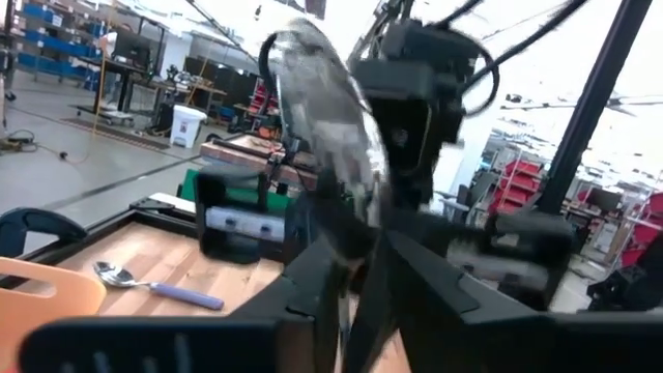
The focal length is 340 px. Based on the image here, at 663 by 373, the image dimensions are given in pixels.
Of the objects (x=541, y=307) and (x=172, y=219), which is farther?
(x=172, y=219)

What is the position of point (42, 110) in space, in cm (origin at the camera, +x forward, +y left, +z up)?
(446.0, 390.6, 106.2)

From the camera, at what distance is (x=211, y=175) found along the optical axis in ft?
0.577

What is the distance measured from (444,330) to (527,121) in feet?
16.659

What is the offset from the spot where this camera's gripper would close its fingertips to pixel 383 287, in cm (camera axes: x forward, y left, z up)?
(1.2, -0.8, -1.6)

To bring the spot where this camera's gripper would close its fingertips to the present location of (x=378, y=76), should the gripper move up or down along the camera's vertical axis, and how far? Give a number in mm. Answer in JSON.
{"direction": "up", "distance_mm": 74}

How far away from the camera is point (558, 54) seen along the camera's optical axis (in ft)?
13.349

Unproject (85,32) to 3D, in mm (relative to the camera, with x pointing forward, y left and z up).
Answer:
(4475, 3347, 2114)

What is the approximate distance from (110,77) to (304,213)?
588.4 centimetres

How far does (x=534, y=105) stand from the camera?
4.320 meters

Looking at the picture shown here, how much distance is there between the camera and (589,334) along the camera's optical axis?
35mm

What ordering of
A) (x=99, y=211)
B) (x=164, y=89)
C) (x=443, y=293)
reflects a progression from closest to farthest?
(x=443, y=293) < (x=99, y=211) < (x=164, y=89)

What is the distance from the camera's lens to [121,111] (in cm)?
489.6

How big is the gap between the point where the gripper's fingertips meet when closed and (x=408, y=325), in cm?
3.3

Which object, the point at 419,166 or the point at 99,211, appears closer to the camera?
the point at 419,166

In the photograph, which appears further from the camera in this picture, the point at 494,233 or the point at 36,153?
the point at 36,153

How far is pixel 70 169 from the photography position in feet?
10.232

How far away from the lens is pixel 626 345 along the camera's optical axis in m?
0.036

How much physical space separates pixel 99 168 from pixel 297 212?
13.130 feet

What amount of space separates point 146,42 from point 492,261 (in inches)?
222.26

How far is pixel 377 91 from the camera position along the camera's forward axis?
6.20 inches

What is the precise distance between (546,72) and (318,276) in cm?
516.2

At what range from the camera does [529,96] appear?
4.316 meters

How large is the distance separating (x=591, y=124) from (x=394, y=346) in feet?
1.685

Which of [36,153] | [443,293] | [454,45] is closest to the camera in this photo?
[443,293]

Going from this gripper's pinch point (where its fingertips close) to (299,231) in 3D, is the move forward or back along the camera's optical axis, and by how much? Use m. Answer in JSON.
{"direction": "forward", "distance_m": 0.049}

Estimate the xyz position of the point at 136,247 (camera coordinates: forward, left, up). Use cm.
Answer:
(52.0, 30.8, -9.0)
